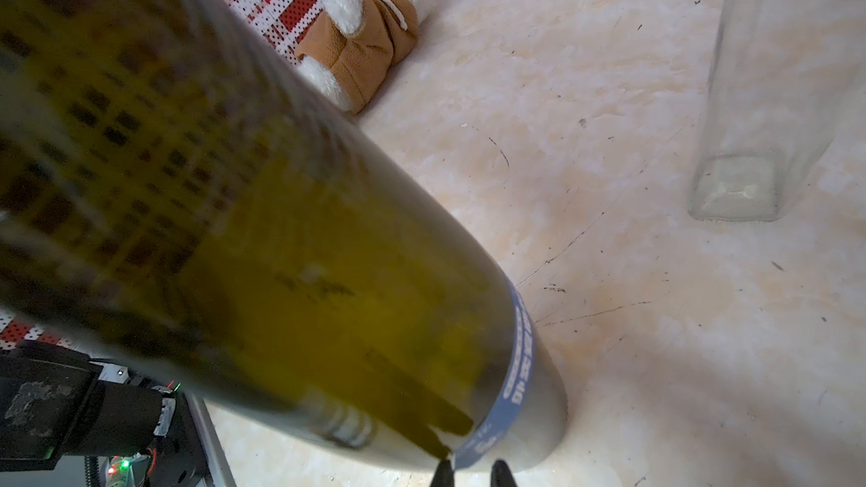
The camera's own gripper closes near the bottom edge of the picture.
Aligning the TCP with the small blue label at (522, 336) requires a shift to the right.
Only counting the approach direction, the small blue label at (522, 336) is forward of the fingertip plane by 2.5cm.
